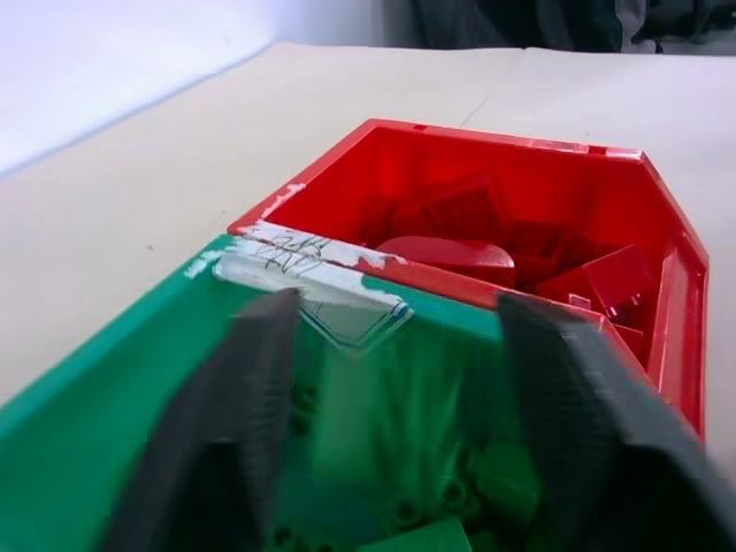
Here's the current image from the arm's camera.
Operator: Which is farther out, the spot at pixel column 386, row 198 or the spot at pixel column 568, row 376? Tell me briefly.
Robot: The spot at pixel column 386, row 198.
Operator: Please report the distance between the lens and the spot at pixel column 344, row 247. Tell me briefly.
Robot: 16.8 centimeters, roughly.
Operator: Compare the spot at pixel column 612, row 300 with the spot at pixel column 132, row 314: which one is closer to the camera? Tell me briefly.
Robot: The spot at pixel column 132, row 314, it seems.
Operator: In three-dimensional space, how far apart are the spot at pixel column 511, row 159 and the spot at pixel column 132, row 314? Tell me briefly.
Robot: Close to 18.0 centimeters.
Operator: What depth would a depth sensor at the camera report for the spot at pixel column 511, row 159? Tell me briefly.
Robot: Roughly 22.3 centimeters from the viewpoint.
